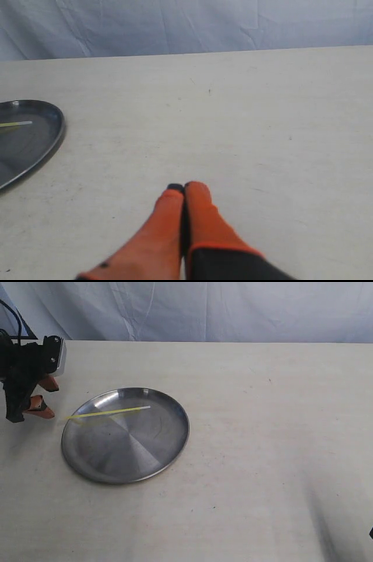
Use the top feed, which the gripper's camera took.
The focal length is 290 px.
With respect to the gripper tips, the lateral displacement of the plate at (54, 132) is 20.4 centimeters to the left.
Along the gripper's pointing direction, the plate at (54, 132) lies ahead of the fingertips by 32.9 centimeters.
